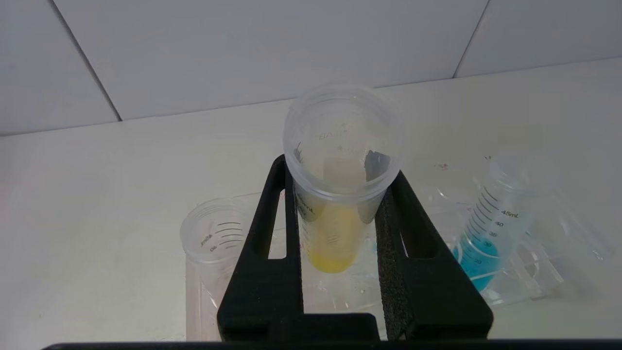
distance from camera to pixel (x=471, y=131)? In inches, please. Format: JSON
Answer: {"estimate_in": 13.7}
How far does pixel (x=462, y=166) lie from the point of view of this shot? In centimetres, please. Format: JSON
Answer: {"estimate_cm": 31.5}
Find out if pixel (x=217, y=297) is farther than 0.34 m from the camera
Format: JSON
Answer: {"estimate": false}
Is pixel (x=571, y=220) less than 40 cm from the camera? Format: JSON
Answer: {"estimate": true}
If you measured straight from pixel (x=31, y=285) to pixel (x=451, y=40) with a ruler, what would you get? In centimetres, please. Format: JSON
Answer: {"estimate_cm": 46.2}
